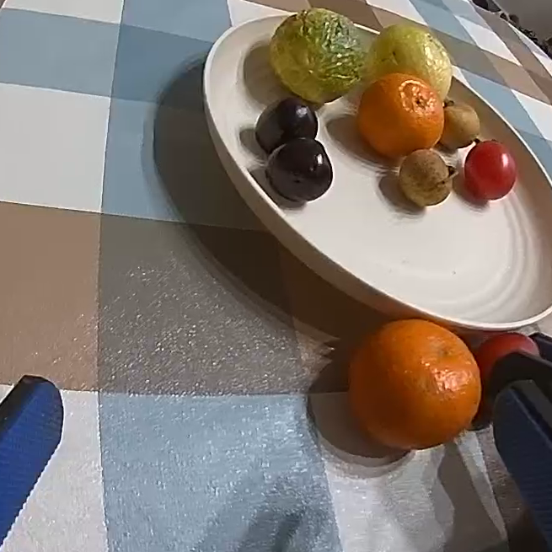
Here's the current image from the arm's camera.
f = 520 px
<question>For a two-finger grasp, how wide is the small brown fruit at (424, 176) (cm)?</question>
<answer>2.8 centimeters</answer>
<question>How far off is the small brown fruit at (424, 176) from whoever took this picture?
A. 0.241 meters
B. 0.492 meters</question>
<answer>A</answer>
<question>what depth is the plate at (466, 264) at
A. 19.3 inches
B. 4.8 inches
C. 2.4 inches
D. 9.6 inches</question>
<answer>D</answer>
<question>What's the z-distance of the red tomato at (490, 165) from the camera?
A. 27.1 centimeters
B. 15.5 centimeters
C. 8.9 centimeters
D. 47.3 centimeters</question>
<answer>A</answer>
